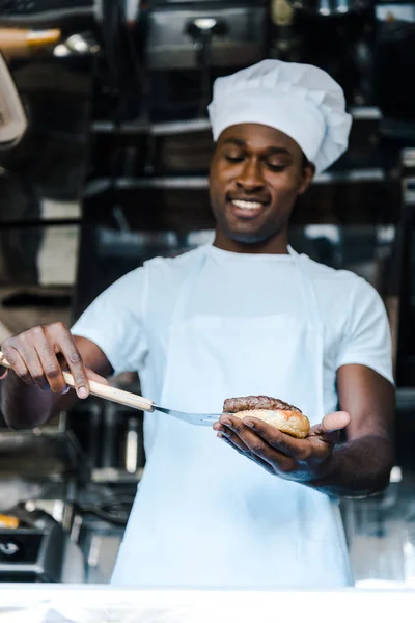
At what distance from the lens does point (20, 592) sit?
3.47ft

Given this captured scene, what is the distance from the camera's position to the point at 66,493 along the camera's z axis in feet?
8.64

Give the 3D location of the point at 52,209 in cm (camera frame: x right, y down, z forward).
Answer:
(-39, -26, 252)

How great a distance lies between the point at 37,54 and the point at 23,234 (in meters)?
0.53

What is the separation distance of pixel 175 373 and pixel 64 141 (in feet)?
2.80

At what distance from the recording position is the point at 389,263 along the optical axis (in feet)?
8.16

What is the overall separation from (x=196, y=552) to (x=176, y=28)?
3.84ft

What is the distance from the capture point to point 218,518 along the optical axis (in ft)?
5.20

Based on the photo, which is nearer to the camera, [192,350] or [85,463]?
[192,350]

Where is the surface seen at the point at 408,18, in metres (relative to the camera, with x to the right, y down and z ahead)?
(0.42, -0.62, 2.12)

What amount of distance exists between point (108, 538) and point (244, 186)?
3.66 feet

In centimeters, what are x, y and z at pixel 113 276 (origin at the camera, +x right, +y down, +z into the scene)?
(-22, -8, 240)

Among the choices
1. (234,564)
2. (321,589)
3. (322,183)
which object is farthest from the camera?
(322,183)

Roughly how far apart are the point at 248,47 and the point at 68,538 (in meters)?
1.21

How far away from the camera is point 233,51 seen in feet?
7.09

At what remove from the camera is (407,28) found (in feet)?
7.01

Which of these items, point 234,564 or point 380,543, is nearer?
point 234,564

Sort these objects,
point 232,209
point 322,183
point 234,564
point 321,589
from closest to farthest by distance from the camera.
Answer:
point 321,589 < point 234,564 < point 232,209 < point 322,183

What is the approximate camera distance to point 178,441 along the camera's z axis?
1.67 meters

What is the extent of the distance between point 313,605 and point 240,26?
1.44m

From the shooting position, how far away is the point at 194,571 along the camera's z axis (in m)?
1.54

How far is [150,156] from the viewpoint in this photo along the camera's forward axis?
7.91ft

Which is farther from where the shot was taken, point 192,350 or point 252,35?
point 252,35
